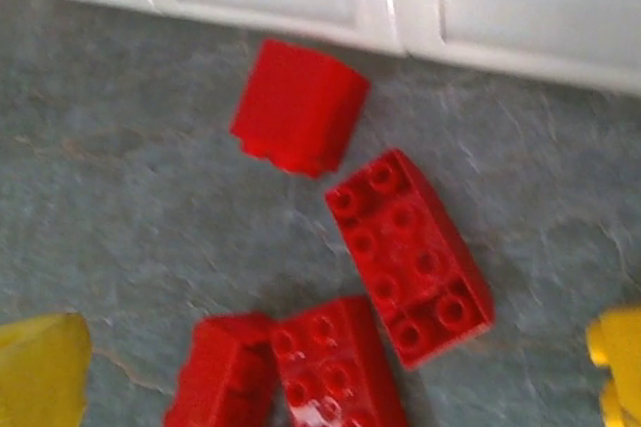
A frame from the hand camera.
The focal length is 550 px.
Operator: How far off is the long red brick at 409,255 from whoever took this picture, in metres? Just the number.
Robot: 0.174
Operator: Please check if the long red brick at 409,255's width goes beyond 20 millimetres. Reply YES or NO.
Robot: YES.
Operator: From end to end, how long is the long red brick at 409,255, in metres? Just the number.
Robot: 0.062
